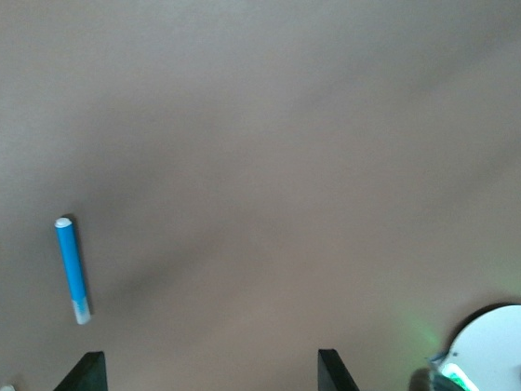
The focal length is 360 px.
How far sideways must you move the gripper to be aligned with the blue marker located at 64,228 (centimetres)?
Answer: Left: 15.9 cm.
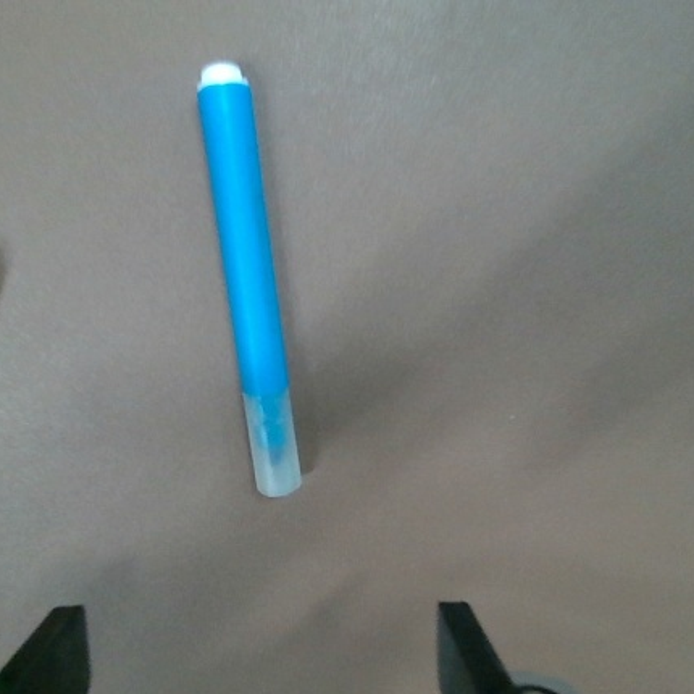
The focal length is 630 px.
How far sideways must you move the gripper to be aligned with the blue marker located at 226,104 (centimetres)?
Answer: Left: 1.1 cm.
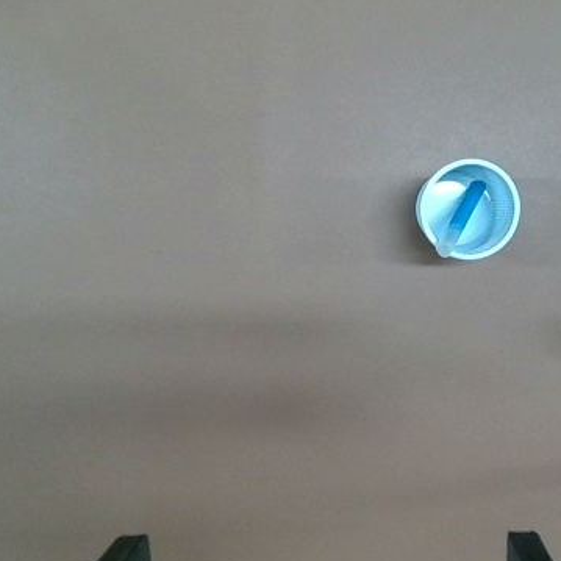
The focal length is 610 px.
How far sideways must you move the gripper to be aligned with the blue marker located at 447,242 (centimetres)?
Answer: Right: 8.8 cm.
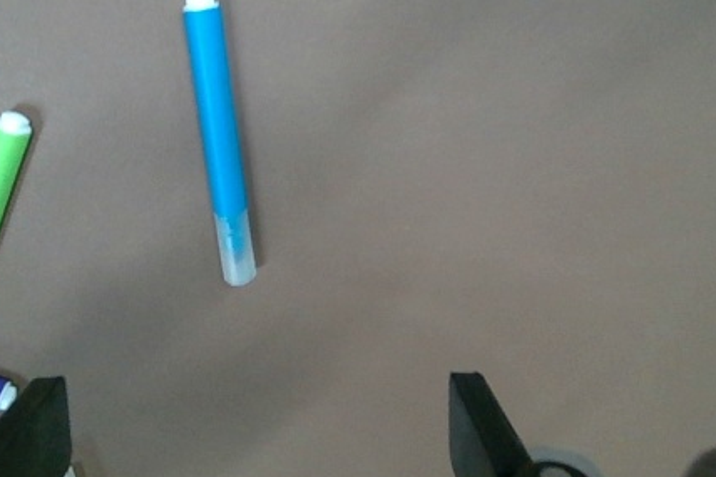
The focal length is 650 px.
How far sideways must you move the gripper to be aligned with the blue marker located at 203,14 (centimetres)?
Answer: Left: 2.8 cm.
